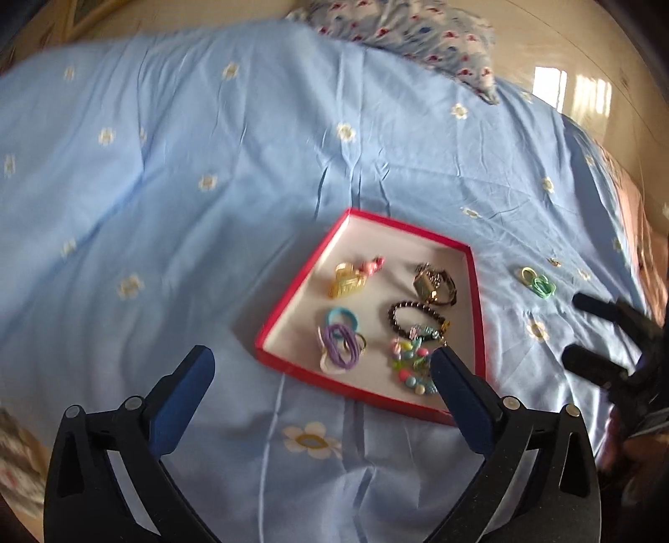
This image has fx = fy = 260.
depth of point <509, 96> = 45.6 cm
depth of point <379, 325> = 26.9 cm
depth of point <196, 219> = 42.0 cm
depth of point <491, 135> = 50.2 cm
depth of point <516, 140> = 49.0 cm
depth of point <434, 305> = 29.6 cm
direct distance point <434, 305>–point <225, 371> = 24.6 cm
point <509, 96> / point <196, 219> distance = 87.0 cm
